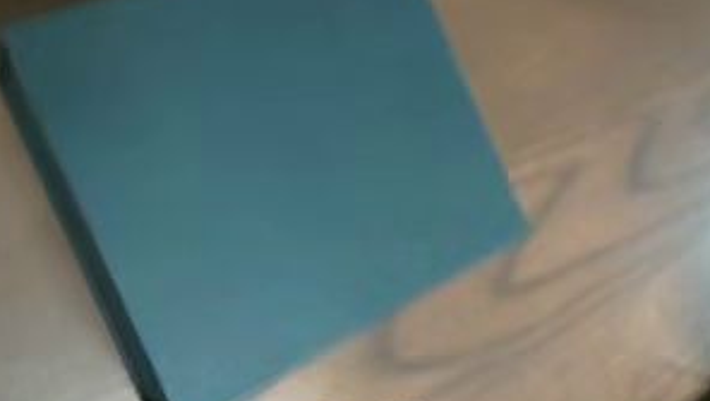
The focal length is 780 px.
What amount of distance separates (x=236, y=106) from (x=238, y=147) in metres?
0.019

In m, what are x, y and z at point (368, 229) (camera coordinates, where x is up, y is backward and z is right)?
(-0.013, -0.372, 0.006)

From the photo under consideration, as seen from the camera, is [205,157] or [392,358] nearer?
[205,157]

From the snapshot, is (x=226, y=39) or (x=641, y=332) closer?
(x=226, y=39)

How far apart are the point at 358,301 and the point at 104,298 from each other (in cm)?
11.9

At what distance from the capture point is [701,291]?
577mm

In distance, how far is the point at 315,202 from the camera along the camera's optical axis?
14.24 inches

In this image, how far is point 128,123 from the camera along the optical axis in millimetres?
331

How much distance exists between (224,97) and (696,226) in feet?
1.306

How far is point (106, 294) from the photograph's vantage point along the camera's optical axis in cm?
35.4

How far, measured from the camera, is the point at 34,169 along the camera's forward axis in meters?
0.391

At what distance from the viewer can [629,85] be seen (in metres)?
0.572

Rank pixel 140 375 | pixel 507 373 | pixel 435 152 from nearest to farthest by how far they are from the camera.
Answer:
pixel 140 375, pixel 435 152, pixel 507 373

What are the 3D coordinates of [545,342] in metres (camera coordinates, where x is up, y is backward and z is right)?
(-0.092, -0.511, 0.124)

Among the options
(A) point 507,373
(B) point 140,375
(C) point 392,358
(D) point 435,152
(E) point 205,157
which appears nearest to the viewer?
(E) point 205,157

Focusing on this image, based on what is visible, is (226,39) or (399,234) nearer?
(226,39)

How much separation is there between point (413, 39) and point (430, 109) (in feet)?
0.121

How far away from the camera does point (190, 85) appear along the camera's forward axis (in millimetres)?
344

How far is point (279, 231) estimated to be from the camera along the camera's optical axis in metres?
0.353

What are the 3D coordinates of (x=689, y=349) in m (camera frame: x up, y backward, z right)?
(-0.107, -0.564, 0.242)

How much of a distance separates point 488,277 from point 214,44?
24.0cm

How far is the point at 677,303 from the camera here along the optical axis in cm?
56.5

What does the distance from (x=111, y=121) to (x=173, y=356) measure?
0.102 meters
